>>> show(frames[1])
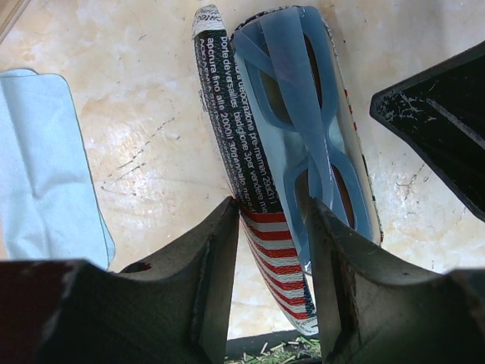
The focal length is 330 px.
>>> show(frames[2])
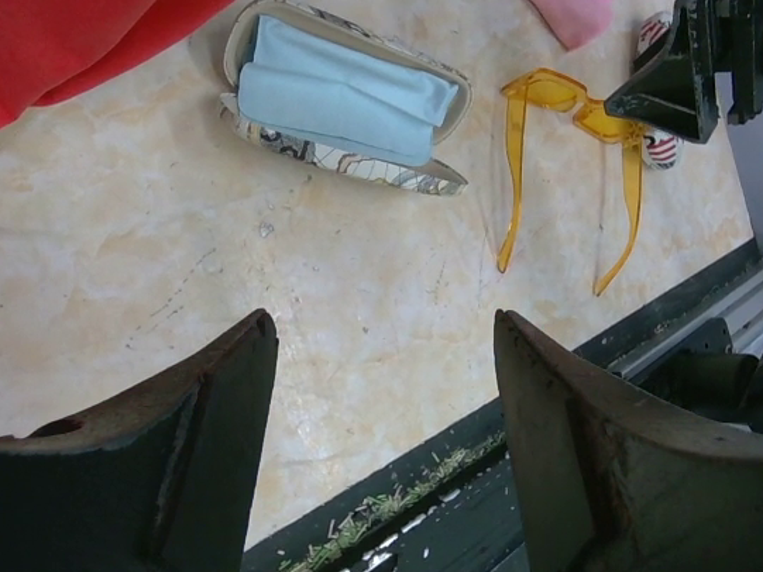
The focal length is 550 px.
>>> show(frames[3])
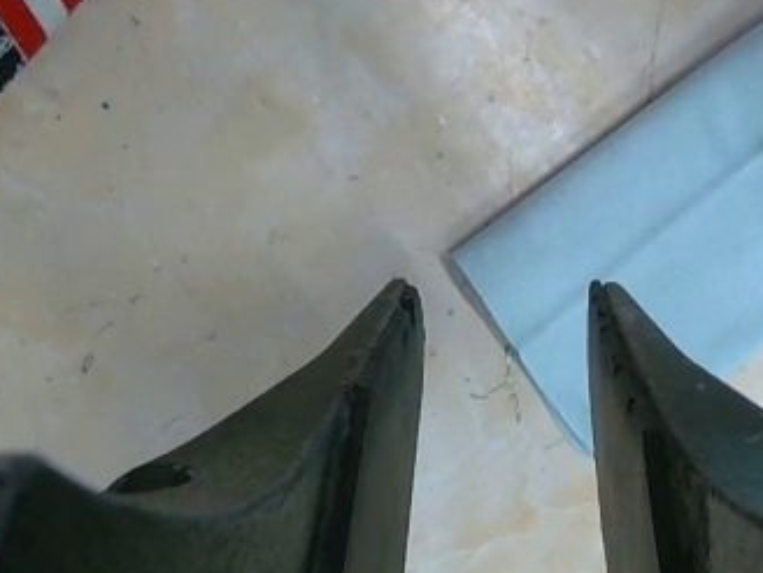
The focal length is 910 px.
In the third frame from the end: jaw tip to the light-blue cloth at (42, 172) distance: 160 millimetres.
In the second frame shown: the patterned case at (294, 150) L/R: Left.
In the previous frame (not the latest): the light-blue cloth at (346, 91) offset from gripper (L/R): Left by 26 millimetres.
